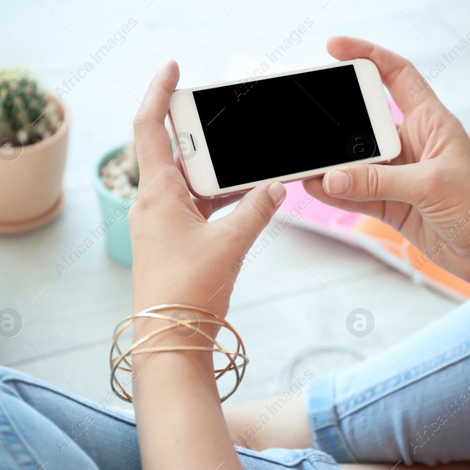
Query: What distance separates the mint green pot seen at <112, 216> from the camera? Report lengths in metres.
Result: That's 0.627 m.
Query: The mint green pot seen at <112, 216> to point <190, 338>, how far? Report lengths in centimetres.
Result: Close to 25.6 cm.
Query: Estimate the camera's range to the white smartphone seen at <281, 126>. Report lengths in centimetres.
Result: 48.5 cm.
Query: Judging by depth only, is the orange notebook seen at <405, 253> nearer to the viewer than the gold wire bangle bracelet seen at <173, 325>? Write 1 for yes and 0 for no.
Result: 0
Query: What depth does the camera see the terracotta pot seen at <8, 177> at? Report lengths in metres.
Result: About 0.626 m.
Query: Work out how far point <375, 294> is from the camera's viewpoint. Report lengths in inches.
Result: Looks like 27.1 in.
